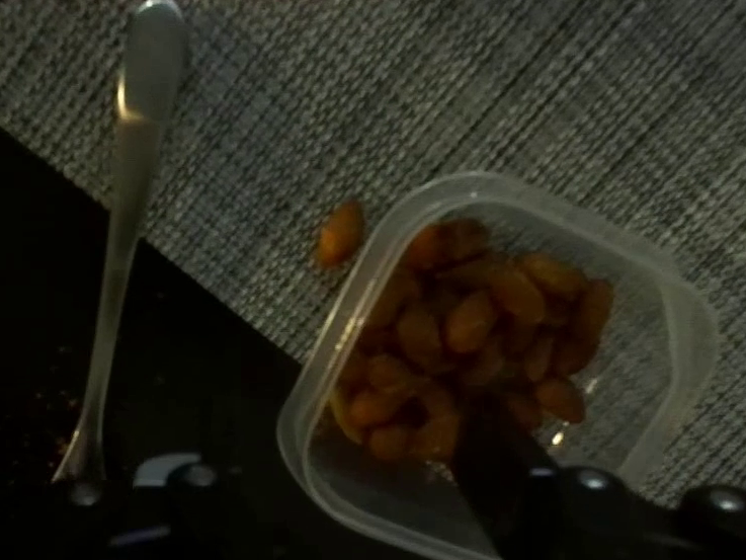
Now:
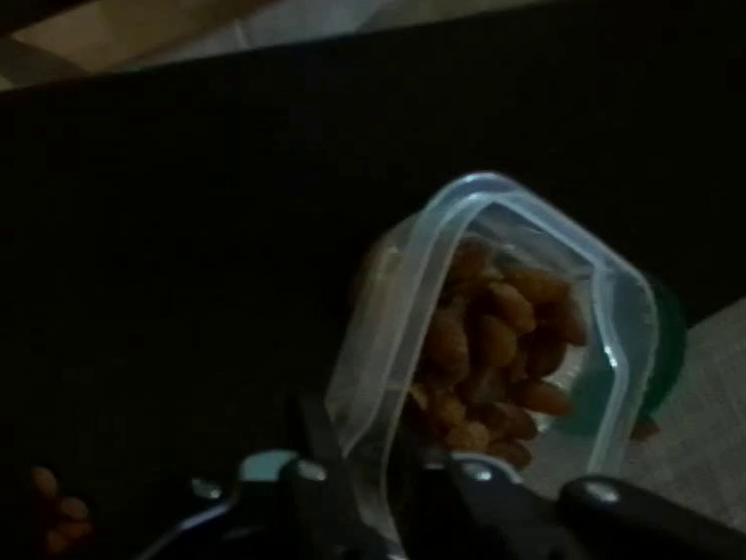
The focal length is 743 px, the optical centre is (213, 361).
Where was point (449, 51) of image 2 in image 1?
out of view
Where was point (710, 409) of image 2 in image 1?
out of view
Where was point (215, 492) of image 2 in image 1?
on the gripper
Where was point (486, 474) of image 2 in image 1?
on the gripper
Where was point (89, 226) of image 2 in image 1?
out of view
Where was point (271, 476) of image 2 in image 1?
on the gripper
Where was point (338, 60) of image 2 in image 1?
out of view
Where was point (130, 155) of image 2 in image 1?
out of view
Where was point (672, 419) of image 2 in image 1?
out of view
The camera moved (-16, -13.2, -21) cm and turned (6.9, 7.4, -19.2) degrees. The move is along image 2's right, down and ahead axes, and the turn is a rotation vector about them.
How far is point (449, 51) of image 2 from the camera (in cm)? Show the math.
Same point in image 1: out of view, so can't triangulate
Depth ~ 33.7 cm
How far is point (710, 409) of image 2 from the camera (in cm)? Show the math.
Same point in image 1: out of view, so can't triangulate
Depth ~ 38.6 cm
